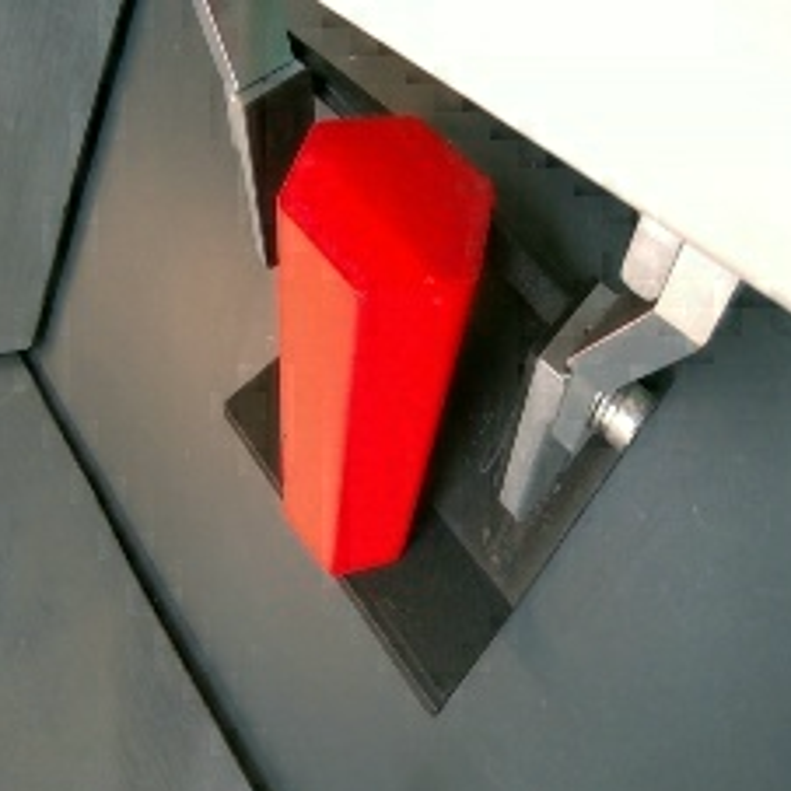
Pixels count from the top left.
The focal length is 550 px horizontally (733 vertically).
How wide does the hand have to open to take the red bar? Give it in centimeters. Tell me briefly.
The width of the red bar is 4.2 cm.

What's the depth to the red bar? Give it in centimeters. Use a full sentence.
The camera is separated from the red bar by 11.4 cm.

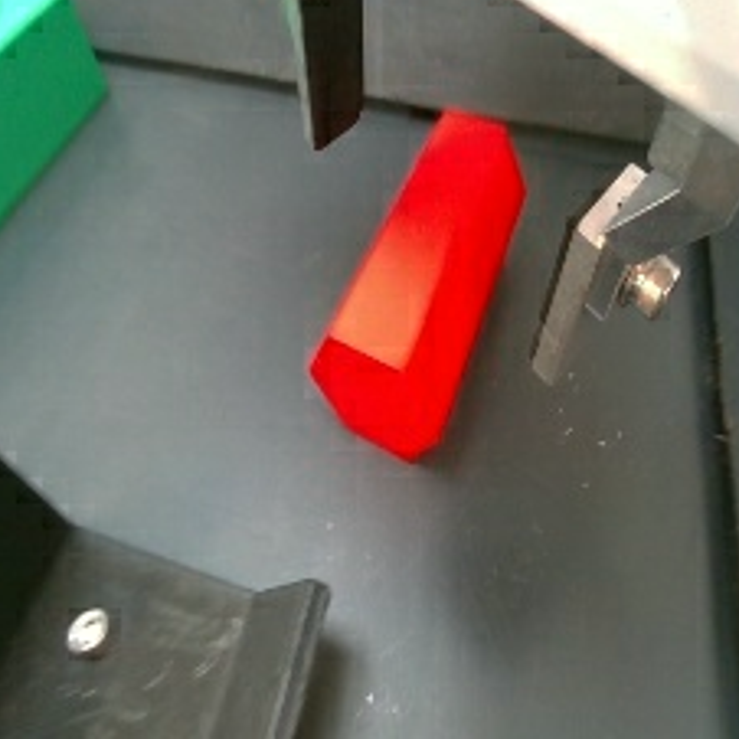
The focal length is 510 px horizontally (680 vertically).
What's the depth to the red bar? Give it in centimeters. Use a full sentence.
The camera is separated from the red bar by 16.0 cm.

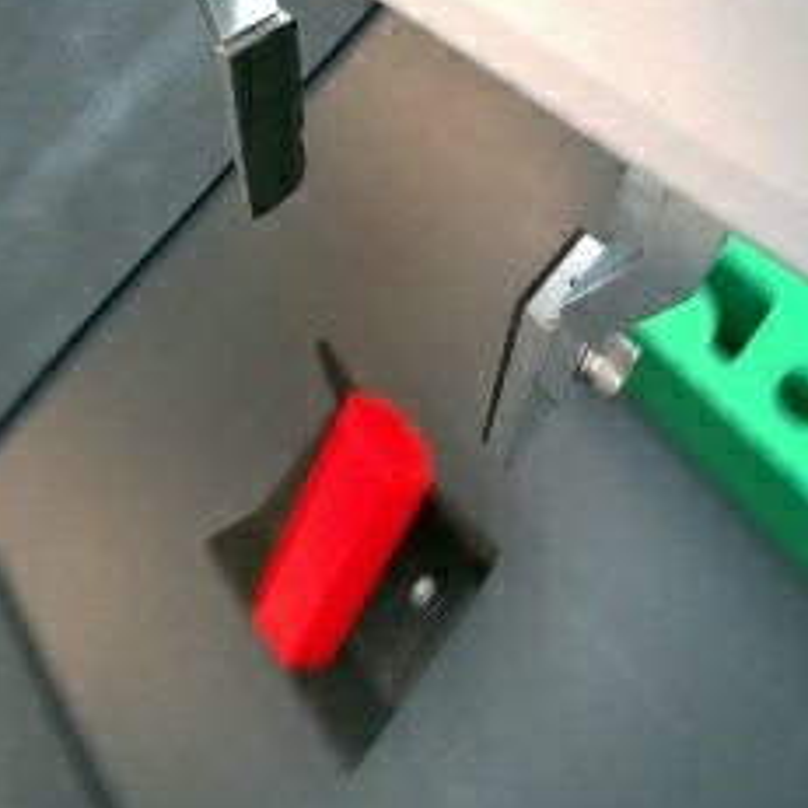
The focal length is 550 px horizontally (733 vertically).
What's the depth to the red bar? Give it in centimeters. Use a full sentence.
The camera is separated from the red bar by 23.7 cm.

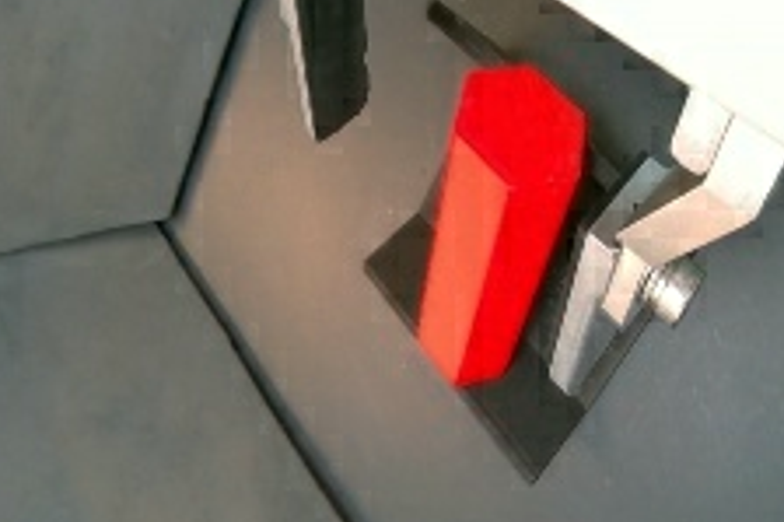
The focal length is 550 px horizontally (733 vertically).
What's the depth to the red bar? Give it in centimeters. Use a full sentence.
The camera is separated from the red bar by 18.4 cm.

